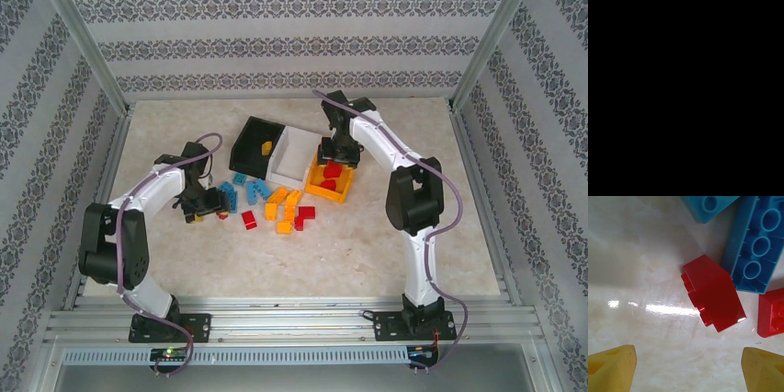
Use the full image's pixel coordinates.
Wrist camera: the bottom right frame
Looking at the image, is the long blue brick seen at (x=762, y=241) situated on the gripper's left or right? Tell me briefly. Right, as far as I can tell.
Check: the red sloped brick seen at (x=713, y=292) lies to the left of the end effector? No
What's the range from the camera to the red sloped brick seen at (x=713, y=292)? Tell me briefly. Estimated at 85 mm.
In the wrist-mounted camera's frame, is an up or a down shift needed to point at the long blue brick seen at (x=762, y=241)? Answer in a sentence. Go up to aim at the long blue brick seen at (x=762, y=241).
